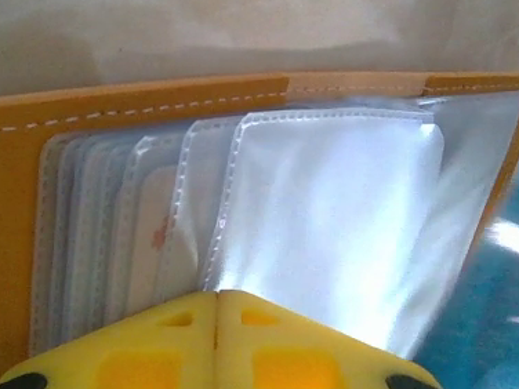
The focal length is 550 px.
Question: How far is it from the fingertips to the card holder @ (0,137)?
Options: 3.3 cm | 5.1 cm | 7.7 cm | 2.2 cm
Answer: 5.1 cm

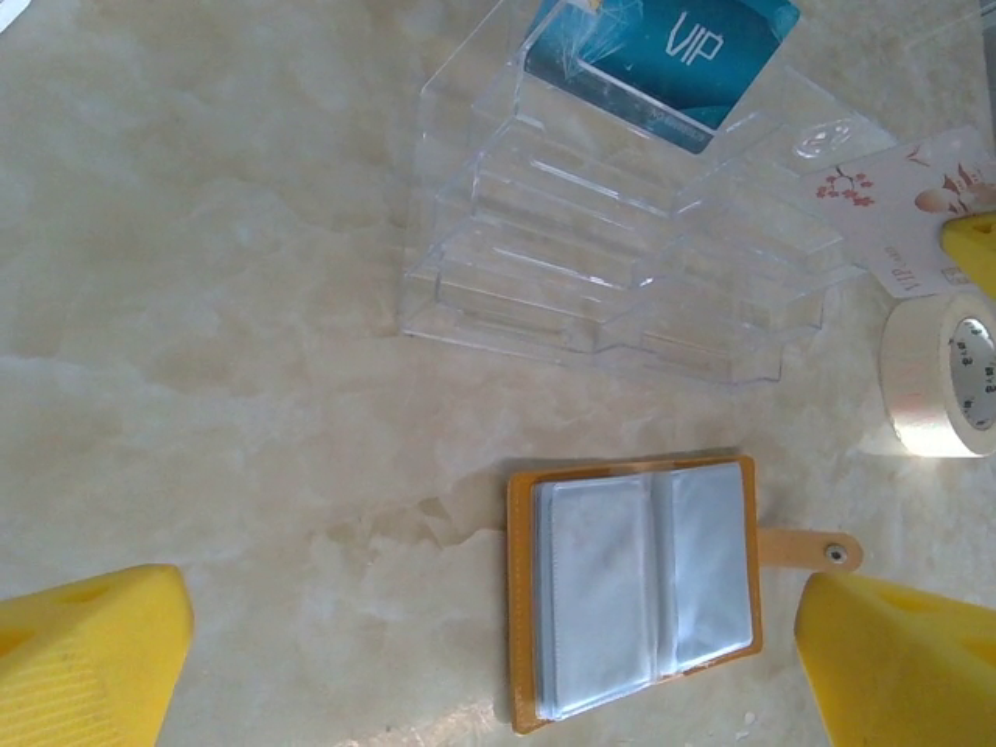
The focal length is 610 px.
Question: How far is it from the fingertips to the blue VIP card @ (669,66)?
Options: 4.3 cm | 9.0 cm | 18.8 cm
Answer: 18.8 cm

